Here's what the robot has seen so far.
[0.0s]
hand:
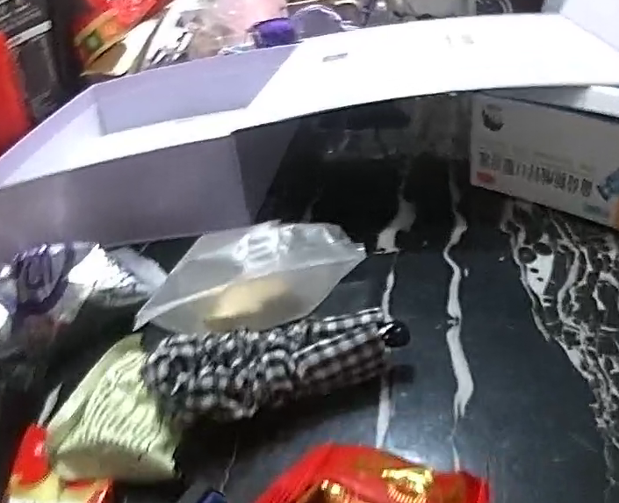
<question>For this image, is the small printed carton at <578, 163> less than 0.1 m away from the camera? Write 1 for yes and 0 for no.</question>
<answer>0</answer>
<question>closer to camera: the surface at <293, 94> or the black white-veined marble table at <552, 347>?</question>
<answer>the black white-veined marble table at <552, 347></answer>
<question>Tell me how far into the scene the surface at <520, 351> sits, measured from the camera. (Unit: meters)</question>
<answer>0.198 m</answer>
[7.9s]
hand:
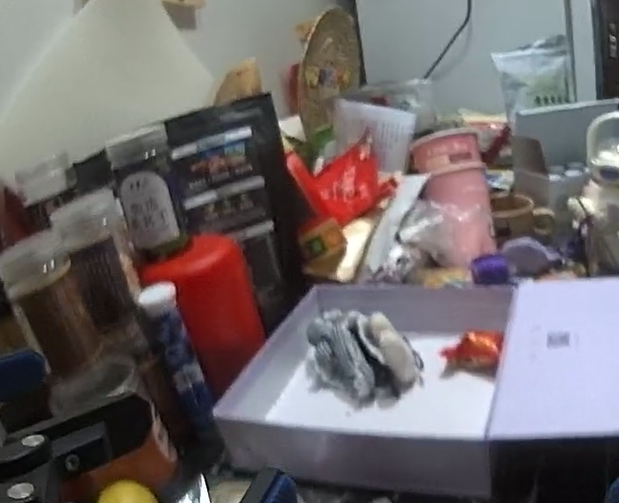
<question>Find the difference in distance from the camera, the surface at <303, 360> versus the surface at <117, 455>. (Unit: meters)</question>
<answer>0.403 m</answer>
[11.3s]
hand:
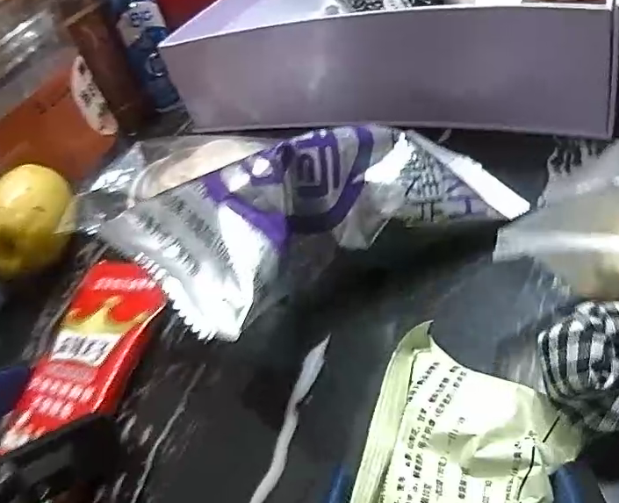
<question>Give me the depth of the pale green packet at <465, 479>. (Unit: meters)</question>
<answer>0.105 m</answer>
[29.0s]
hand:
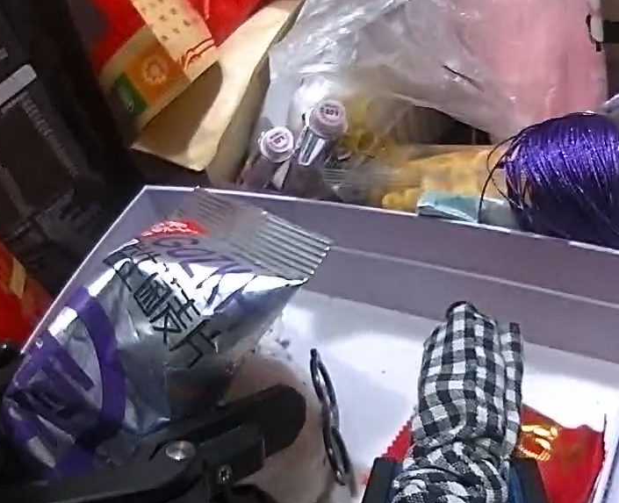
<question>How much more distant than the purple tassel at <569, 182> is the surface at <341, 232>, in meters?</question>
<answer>0.055 m</answer>
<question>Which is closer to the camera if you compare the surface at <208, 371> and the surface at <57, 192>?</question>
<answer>the surface at <208, 371></answer>
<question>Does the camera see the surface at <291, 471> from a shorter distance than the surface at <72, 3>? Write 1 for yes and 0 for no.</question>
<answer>1</answer>
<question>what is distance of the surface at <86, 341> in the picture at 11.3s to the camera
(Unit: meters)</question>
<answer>0.199 m</answer>
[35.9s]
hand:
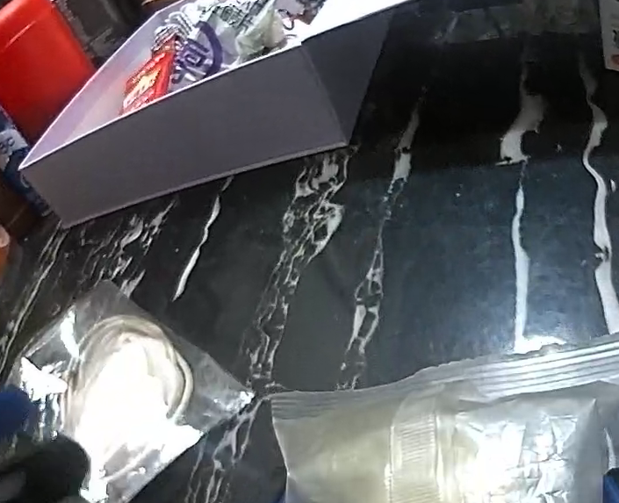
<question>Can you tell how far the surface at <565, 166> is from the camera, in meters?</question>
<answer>0.192 m</answer>
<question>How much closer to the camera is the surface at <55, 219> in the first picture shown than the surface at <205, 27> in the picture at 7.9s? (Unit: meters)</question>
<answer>0.499 m</answer>
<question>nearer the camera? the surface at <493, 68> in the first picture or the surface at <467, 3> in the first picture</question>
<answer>the surface at <493, 68> in the first picture</answer>
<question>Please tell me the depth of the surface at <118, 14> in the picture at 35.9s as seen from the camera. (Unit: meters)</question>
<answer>0.464 m</answer>
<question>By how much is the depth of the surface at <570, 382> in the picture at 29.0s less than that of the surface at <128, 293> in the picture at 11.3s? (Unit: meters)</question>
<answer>0.047 m</answer>
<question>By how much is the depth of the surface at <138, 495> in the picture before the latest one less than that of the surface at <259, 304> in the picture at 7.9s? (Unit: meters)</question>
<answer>0.498 m</answer>
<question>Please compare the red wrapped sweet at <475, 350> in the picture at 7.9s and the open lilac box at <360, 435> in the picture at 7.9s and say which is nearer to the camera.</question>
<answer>the open lilac box</answer>
